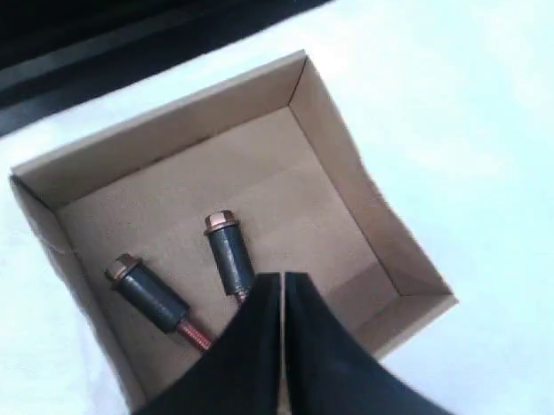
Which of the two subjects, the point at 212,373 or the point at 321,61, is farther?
the point at 321,61

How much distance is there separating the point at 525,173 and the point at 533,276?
72mm

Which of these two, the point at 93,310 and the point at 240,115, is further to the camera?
the point at 240,115

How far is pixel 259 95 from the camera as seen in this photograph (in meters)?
0.242

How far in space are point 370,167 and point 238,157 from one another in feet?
0.285

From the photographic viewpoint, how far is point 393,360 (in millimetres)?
262

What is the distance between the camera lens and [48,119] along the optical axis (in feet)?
0.805

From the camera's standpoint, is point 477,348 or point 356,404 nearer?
point 356,404

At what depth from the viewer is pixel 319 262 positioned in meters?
0.259

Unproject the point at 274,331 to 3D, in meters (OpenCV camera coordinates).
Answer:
(-0.001, 0.024, 0.089)

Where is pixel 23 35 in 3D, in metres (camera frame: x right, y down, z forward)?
(-0.150, -0.101, 0.258)

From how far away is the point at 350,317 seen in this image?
10.06 inches

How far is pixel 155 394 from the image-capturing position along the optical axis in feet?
0.736

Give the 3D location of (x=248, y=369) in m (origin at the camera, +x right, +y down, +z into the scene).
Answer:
(-0.005, 0.026, 0.074)

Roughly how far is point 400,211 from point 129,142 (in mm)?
170

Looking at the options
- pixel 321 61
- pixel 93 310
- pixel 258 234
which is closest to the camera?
pixel 93 310

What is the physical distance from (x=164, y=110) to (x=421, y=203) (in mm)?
175

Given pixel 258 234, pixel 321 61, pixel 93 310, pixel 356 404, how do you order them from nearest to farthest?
pixel 356 404
pixel 93 310
pixel 258 234
pixel 321 61

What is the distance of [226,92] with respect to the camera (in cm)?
21.8

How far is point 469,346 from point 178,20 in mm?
276

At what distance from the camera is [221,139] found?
10.39 inches

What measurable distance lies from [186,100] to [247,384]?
0.165m

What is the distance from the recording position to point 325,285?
25.7 cm
